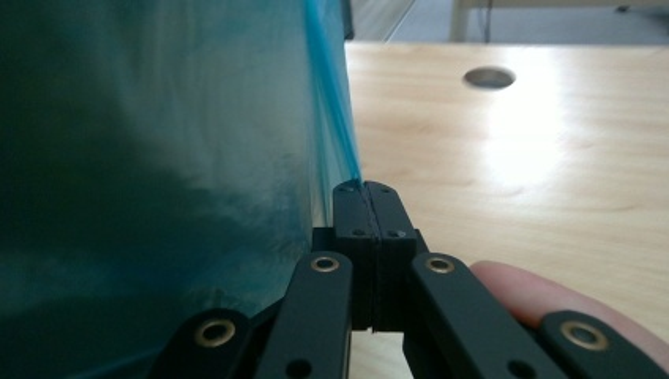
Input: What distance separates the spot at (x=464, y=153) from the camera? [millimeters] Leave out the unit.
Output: 279
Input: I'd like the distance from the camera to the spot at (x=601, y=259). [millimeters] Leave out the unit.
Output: 197
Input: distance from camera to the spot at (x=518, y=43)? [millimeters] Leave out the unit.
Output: 1908
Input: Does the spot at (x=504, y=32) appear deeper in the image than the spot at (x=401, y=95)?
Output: Yes
